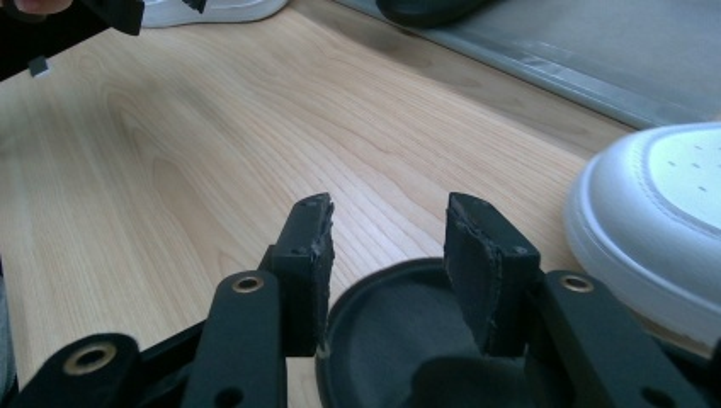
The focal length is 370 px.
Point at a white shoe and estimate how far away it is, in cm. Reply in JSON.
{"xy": [641, 216], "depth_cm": 14.3}
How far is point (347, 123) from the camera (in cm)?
28.6
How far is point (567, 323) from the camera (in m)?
0.060
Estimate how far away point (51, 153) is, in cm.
34.0
